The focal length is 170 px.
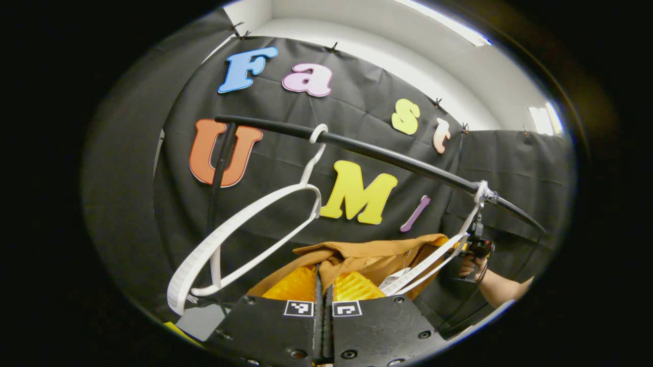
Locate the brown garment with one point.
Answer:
(375, 255)

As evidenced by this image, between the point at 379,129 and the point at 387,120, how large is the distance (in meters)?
0.072

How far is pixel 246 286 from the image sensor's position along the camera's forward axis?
2.135 ft

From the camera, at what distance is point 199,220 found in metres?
0.527

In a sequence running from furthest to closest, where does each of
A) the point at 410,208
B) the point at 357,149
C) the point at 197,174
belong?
1. the point at 410,208
2. the point at 197,174
3. the point at 357,149

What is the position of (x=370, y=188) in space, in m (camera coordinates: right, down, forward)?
(0.169, 0.007, 0.675)

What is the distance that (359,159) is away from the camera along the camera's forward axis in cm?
64.0

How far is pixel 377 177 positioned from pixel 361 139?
0.614 ft

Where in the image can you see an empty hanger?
(245, 229)

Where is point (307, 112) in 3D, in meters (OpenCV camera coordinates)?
(-0.085, -0.319, 0.567)

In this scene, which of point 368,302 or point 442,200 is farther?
point 442,200

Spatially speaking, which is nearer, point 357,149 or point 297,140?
point 357,149

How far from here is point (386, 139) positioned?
0.656m

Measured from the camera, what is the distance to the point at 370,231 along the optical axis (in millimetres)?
732

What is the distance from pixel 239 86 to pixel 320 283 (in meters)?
0.768

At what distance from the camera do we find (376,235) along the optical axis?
0.747 meters

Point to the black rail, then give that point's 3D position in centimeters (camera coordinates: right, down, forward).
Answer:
[387, 155], at (6.5, -4.0, 17.6)

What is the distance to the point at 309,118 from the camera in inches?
22.54

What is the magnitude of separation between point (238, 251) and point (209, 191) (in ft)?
1.047

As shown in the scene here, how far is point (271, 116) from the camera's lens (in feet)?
1.781

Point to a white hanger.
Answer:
(433, 260)
